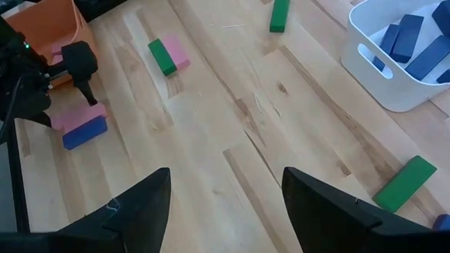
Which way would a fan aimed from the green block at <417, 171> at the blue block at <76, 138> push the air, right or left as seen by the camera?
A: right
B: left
B
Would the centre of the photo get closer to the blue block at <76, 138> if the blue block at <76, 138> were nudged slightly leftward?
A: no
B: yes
A
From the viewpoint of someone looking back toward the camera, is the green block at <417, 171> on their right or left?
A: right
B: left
B
